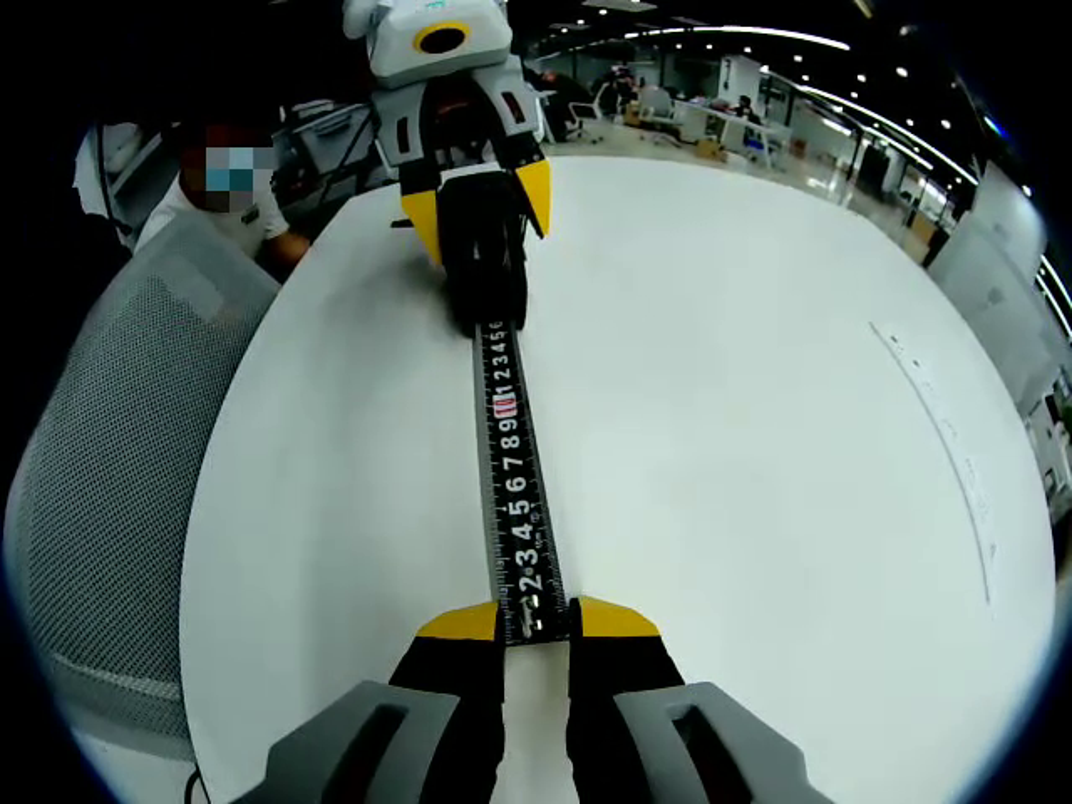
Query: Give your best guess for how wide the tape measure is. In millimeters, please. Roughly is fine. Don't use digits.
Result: twenty-five millimetres
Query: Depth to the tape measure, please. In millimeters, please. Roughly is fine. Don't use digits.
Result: one hundred sixteen millimetres
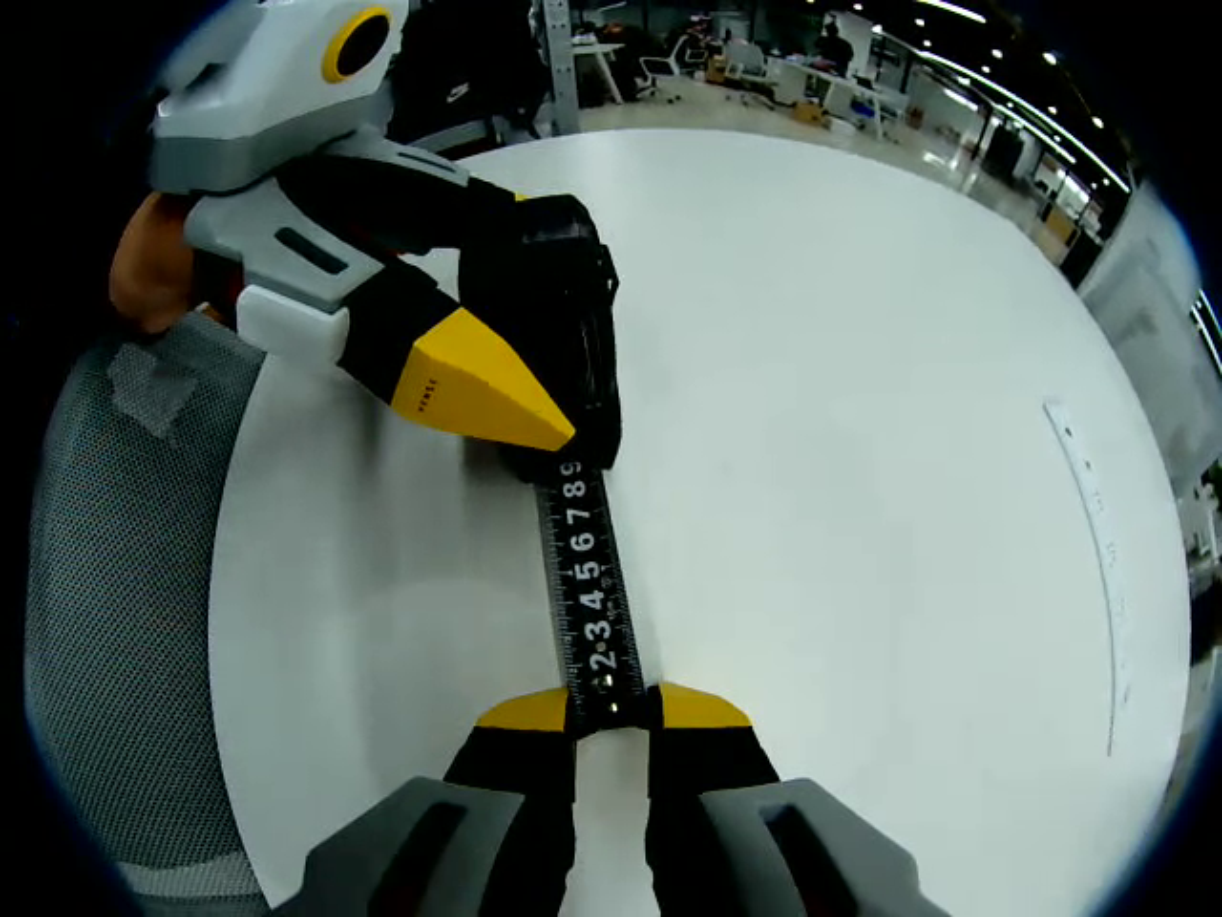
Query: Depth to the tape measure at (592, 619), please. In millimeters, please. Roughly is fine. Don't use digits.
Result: one hundred fourteen millimetres
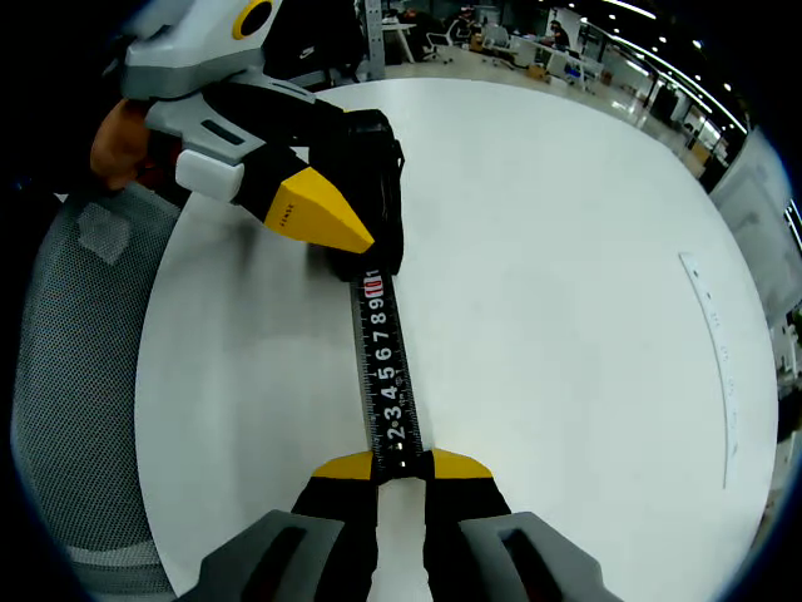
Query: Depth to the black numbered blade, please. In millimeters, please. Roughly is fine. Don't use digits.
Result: one hundred twelve millimetres
